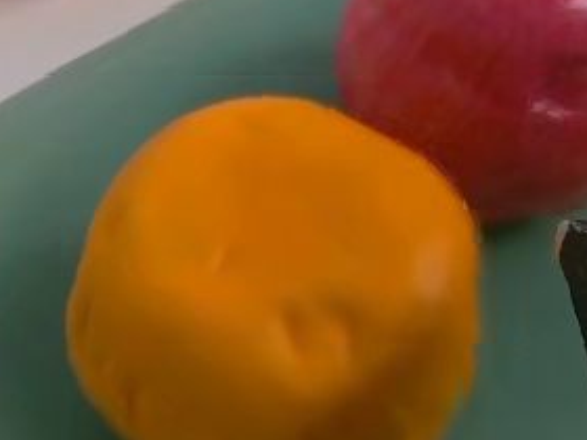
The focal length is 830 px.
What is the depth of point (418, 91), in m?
0.169
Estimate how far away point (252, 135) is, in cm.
13.7
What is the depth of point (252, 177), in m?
0.130
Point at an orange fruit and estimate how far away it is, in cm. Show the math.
Location: (271, 296)
Edge pixels: (98, 210), (455, 407)
Span in pixels = sqrt((455 - 98)^2 + (407 - 210)^2) = 408 px
Real span: about 6.2 cm
Distance from the camera = focal length * real span / span in pixels = 830 * 6.2 / 408 = 12.6 cm
